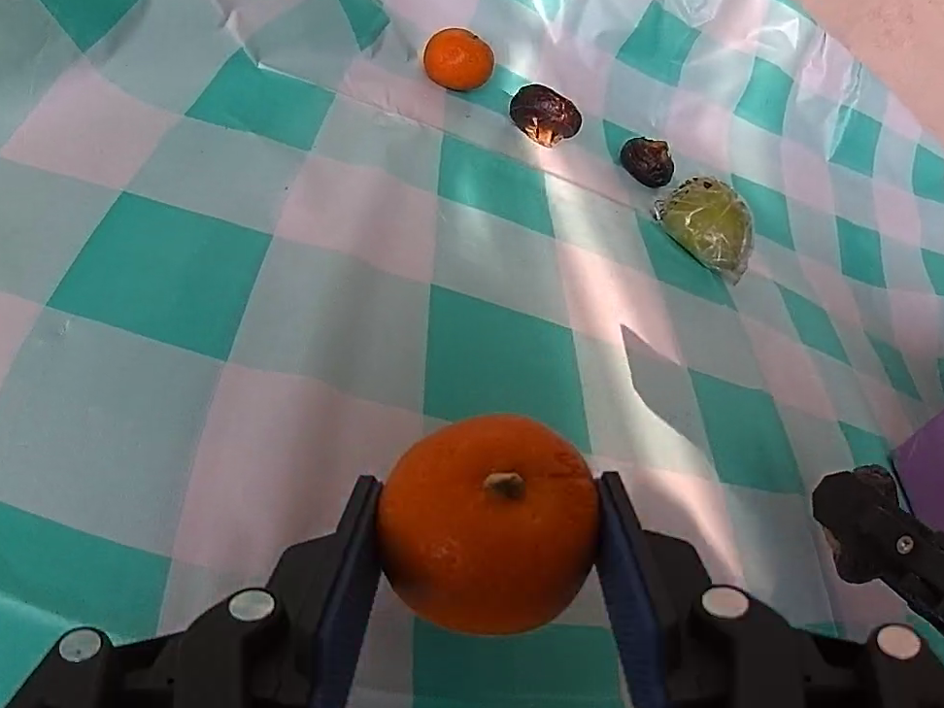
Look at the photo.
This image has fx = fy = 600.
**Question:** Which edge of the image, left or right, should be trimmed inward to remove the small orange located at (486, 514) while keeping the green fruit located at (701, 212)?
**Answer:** left

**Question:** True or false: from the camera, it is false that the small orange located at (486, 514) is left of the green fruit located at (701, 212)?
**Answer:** false

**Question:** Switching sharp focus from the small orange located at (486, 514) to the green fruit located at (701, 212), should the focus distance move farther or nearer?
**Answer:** farther

